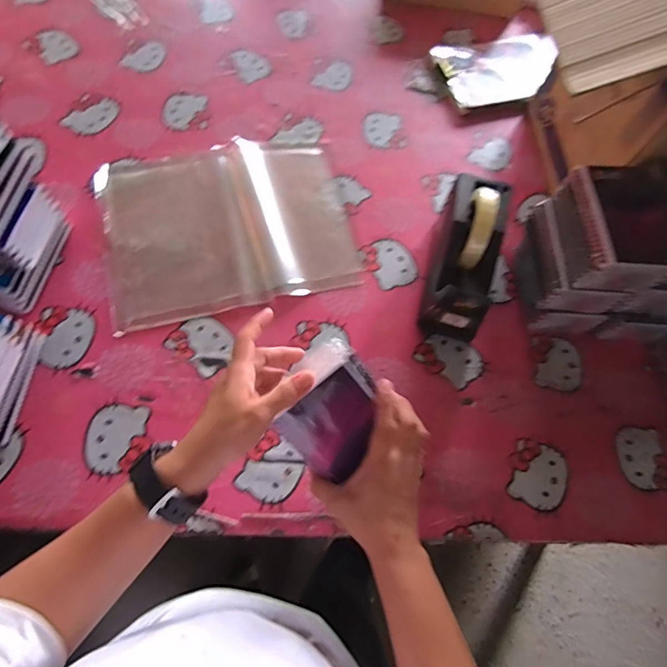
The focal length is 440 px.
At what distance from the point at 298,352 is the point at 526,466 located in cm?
32.1

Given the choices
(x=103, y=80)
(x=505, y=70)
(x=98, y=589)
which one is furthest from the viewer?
(x=505, y=70)

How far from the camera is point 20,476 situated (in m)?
0.48

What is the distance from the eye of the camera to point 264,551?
1.19 metres

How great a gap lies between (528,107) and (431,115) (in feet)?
0.55

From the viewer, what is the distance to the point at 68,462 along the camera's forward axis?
0.49 metres

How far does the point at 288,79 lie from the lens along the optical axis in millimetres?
748

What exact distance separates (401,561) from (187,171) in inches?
22.85

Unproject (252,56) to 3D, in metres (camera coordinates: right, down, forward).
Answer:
(-0.141, -0.479, 0.755)

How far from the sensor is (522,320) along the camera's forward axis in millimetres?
599

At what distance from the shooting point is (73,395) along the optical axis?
0.52 m

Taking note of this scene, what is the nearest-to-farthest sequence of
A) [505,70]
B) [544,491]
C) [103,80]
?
[544,491], [103,80], [505,70]

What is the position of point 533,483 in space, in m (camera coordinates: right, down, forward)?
(0.240, 0.179, 0.521)

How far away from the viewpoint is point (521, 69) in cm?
78.4

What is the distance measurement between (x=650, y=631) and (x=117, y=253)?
5.313 ft

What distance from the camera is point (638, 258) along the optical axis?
18.10 inches

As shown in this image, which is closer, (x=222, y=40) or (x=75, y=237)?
(x=75, y=237)

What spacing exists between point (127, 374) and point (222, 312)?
13.6 cm

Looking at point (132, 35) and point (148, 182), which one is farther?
point (132, 35)

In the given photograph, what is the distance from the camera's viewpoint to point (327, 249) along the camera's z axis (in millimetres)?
625

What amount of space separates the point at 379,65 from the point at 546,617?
143.9 cm

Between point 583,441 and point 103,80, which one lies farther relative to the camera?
point 103,80

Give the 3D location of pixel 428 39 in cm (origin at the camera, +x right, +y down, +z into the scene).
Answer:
(18.2, -56.2, 83.1)
